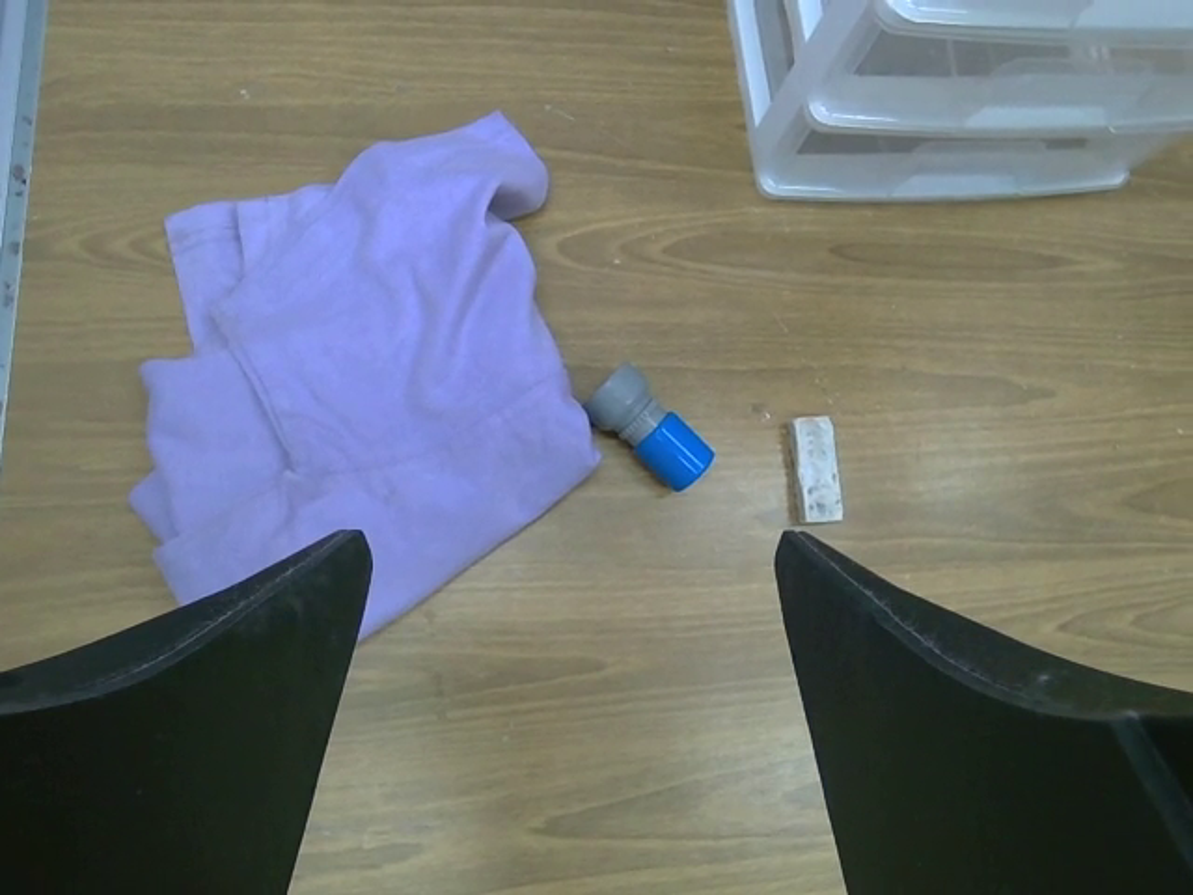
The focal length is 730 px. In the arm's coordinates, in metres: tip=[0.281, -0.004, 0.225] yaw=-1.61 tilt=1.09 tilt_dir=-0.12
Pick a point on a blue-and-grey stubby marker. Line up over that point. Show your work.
Blue-and-grey stubby marker: at (623, 409)
Where the gripper would land: (522, 586)
Offset right in the picture: about 0.044 m
Offset up in the picture: about 0.081 m
Picture right, in the arm's axes = (cos(yaw), sin(yaw)) = (cos(-1.61), sin(-1.61)) = (-0.039, -0.999)
Picture up, in the arm's axes = (-sin(yaw), cos(yaw)) = (0.999, -0.039)
Move = offset right * picture right + offset up * picture up = 0.044 * (-0.039, -0.999) + 0.081 * (0.999, -0.039) = (0.079, -0.047) m
Target = tip + move = (0.281, -0.004) + (0.079, -0.047) = (0.360, -0.051) m
Length of the move = sqrt(0.079^2 + (-0.047)^2) = 0.092 m
Lined up already (within 0.02 m)? 0.092 >= 0.02, so no
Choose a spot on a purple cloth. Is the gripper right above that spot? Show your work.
Purple cloth: at (370, 383)
Where the gripper would land: (522, 586)
Offset right in the picture: about -0.072 m
Offset up in the picture: about 0.088 m
Picture right, in the arm's axes = (cos(yaw), sin(yaw)) = (cos(-1.61), sin(-1.61)) = (-0.039, -0.999)
Picture up, in the arm's axes = (-sin(yaw), cos(yaw)) = (0.999, -0.039)
Move = offset right * picture right + offset up * picture up = -0.072 * (-0.039, -0.999) + 0.088 * (0.999, -0.039) = (0.091, 0.068) m
Target = tip + move = (0.281, -0.004) + (0.091, 0.068) = (0.372, 0.064) m
Length of the move = sqrt(0.091^2 + 0.068^2) = 0.114 m
Lined up (within 0.02 m)? 0.114 >= 0.02, so no
